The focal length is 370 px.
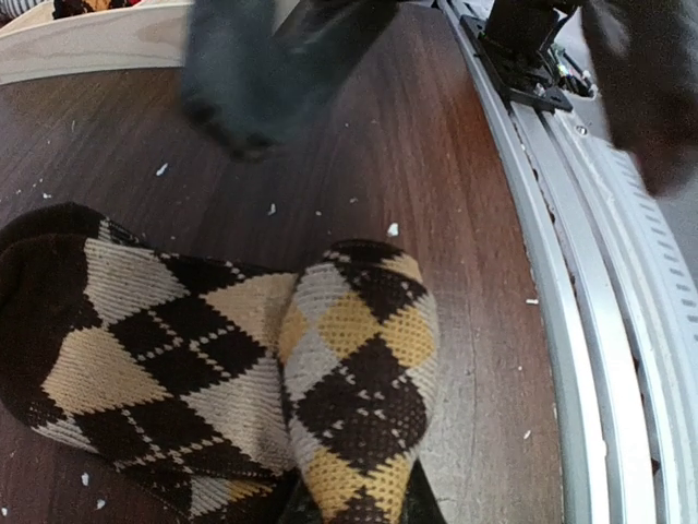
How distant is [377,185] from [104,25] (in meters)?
0.238

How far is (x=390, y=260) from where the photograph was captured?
0.295 feet

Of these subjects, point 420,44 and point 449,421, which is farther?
point 420,44

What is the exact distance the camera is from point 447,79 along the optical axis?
9.87 inches

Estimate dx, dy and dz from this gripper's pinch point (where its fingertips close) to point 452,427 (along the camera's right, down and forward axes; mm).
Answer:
(31, 0, 21)

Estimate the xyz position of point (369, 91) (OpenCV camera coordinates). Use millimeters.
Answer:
(7, -118, 221)

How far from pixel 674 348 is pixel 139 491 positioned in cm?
24.5

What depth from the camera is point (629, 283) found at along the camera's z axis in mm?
163

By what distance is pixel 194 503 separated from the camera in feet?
0.274

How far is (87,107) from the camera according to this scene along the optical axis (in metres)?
0.182

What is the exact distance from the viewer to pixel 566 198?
0.192 meters

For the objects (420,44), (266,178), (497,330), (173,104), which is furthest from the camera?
(420,44)

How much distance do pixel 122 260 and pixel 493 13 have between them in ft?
1.146

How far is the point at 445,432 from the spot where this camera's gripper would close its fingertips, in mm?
34

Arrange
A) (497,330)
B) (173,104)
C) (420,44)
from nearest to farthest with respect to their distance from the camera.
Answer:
(497,330), (173,104), (420,44)

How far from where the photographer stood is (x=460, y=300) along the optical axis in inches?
5.62

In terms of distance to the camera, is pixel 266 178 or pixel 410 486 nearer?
pixel 410 486

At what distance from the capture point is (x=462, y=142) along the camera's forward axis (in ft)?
0.668

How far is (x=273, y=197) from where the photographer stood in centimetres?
15.8

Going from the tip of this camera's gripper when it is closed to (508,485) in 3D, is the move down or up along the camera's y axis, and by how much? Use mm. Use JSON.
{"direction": "down", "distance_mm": 21}

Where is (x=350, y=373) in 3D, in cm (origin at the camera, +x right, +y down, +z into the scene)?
(-0.2, 2.1, 7.4)

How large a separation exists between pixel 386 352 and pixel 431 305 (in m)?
0.020

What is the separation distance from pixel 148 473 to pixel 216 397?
0.106 ft

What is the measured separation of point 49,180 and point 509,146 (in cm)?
27.3

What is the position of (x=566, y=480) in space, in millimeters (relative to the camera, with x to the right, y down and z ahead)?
(78, 78, 107)

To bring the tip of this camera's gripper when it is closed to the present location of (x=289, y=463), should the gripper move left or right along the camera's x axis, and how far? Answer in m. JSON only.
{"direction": "left", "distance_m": 0.020}
